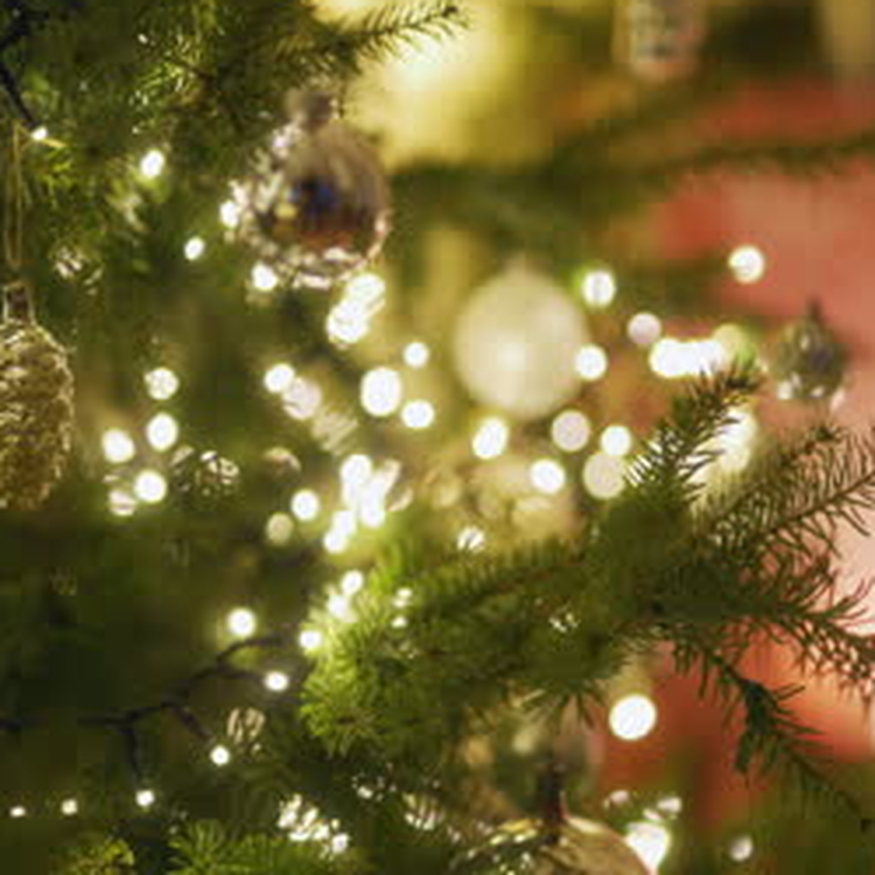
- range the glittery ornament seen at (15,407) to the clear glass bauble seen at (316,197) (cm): 13.4
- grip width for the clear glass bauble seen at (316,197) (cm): 5.3
